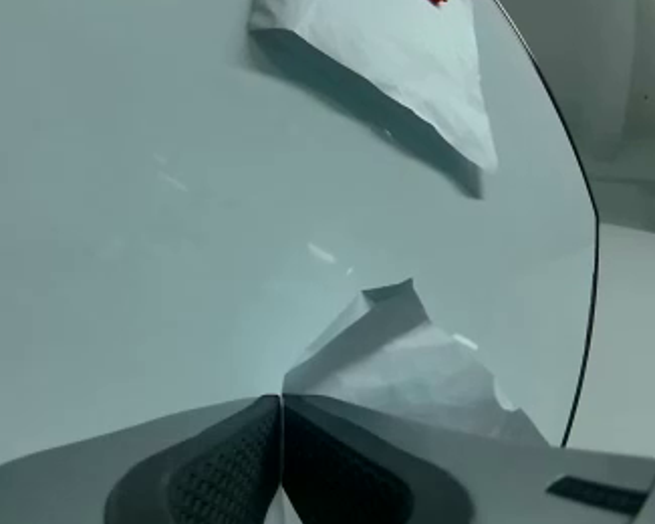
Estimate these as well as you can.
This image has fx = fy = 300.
Give the depth of pixel column 466, row 125 relative to the camera.
(A) 20.4 cm (B) 11.5 cm
Answer:
A
What's the camera depth reading for pixel column 271, row 321?
(A) 5.6 cm (B) 11.7 cm
Answer:
B
distance pixel column 180, row 218 and pixel column 271, row 321
(A) 3.2 cm (B) 5.3 cm
Answer:
B
